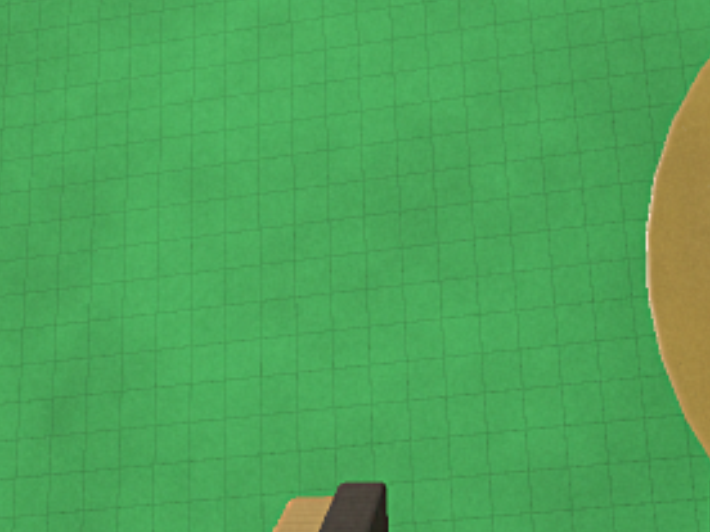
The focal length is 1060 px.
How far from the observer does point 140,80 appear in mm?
381

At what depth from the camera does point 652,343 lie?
305mm

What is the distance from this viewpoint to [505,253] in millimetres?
325

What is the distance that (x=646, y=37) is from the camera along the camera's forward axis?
320 millimetres

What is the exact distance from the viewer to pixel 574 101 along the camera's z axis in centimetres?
32.5
